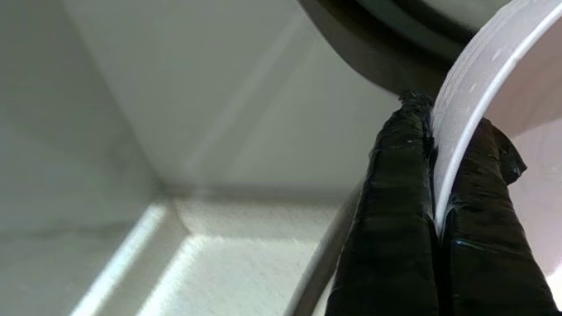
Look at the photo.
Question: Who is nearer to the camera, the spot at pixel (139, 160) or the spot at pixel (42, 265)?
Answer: the spot at pixel (42, 265)

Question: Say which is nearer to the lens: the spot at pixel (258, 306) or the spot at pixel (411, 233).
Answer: the spot at pixel (411, 233)

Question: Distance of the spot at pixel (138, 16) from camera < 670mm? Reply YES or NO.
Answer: YES

